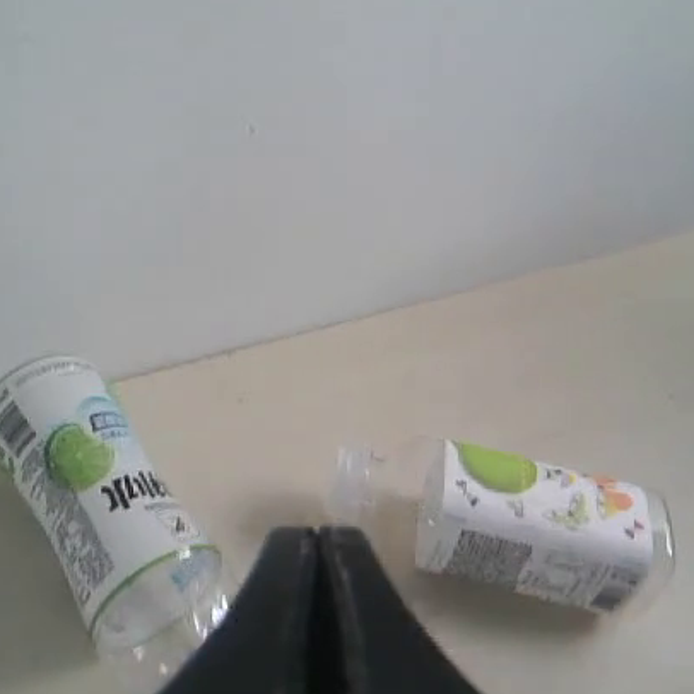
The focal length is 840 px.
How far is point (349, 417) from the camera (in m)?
0.542
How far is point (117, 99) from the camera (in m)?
0.392
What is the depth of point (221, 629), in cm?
8.7
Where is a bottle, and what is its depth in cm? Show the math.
Location: (549, 532)
Endpoints: (336, 480), (674, 562)
Apparent span = √((674 - 336)² + (562 - 480)²) = 348 px
True span ≈ 18.3 cm
Depth = focal length × true span / apparent span = 840 × 18.3 / 348 = 44.2 cm
